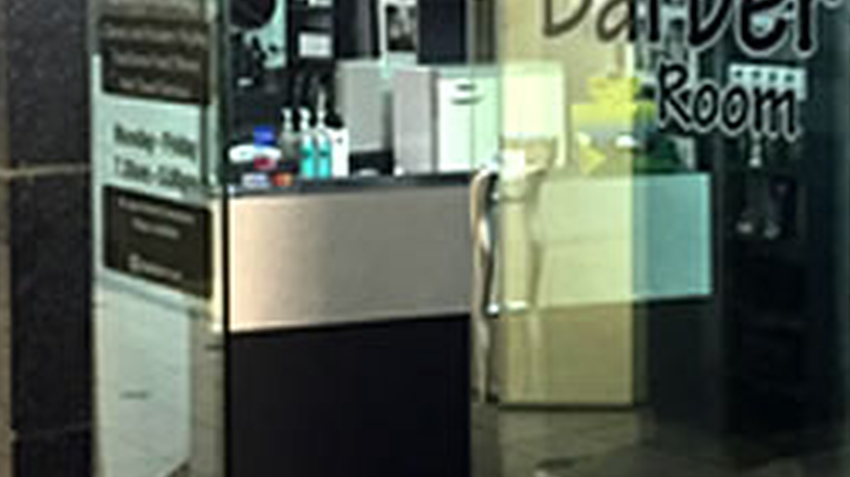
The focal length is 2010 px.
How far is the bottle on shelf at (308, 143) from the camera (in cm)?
525.0
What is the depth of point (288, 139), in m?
5.475
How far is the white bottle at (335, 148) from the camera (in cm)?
568.0
